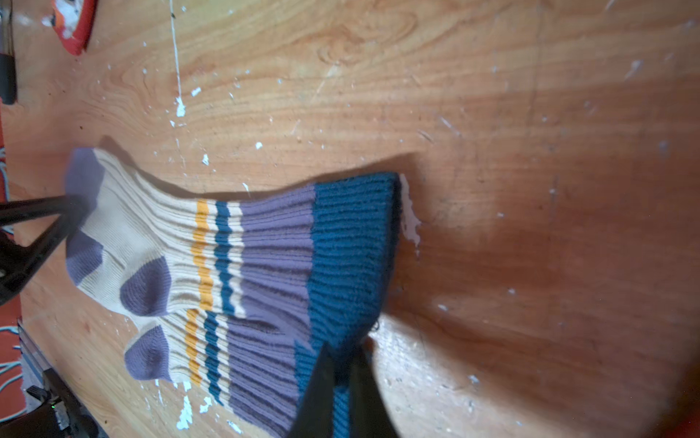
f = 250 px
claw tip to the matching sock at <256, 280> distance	6.9 cm
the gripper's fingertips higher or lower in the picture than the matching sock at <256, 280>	lower
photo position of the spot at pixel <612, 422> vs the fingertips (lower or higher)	lower
